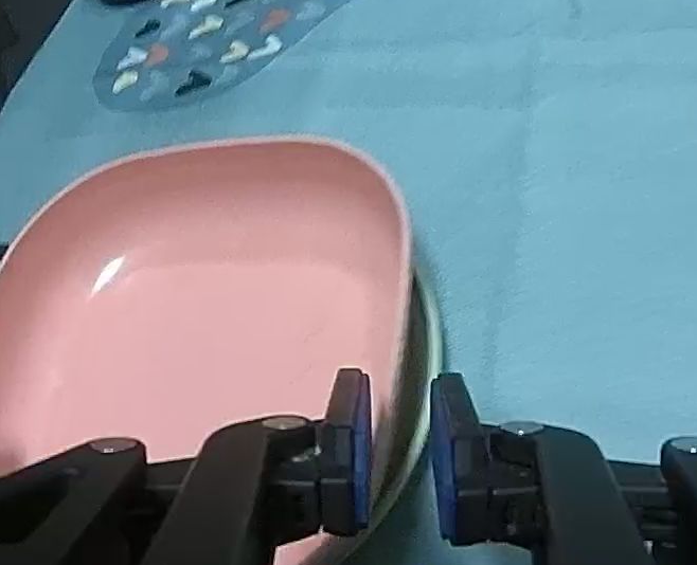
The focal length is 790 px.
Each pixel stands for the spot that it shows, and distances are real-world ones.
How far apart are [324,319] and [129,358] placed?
0.192ft

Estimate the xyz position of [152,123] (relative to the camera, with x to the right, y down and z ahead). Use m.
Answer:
(-0.080, -0.063, 0.309)

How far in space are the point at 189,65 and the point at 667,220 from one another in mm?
209

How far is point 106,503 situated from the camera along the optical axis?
3.14 inches

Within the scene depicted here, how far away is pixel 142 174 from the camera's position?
0.223 metres

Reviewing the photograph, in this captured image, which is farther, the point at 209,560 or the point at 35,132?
the point at 35,132

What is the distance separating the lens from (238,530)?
7.4 cm

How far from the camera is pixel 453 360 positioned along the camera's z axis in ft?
0.680

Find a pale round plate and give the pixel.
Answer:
[422, 354]

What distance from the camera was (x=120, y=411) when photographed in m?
0.206

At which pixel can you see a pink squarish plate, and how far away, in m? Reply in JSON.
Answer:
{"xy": [199, 291], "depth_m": 0.219}

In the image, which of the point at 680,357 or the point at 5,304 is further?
the point at 5,304

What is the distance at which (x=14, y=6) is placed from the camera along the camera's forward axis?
19.75 inches

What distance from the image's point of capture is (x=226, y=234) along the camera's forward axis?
222mm

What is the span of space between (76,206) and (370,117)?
0.105 metres

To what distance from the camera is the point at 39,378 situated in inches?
8.49

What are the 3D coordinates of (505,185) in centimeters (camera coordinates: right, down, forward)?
(4.8, -2.9, 23.5)

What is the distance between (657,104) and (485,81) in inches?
2.36

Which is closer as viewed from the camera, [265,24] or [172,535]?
[172,535]
